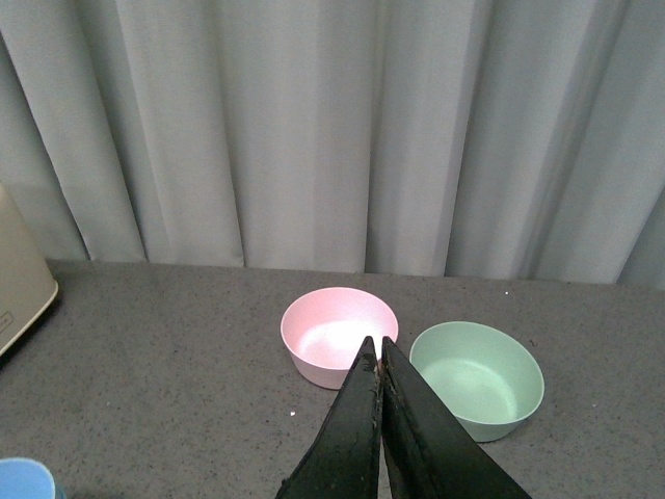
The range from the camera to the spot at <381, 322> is 449 millimeters.
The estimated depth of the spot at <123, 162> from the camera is 523 millimeters.
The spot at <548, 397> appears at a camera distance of 404 millimeters.
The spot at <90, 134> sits 473 millimeters from the camera.
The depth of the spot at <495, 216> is 554 millimeters.
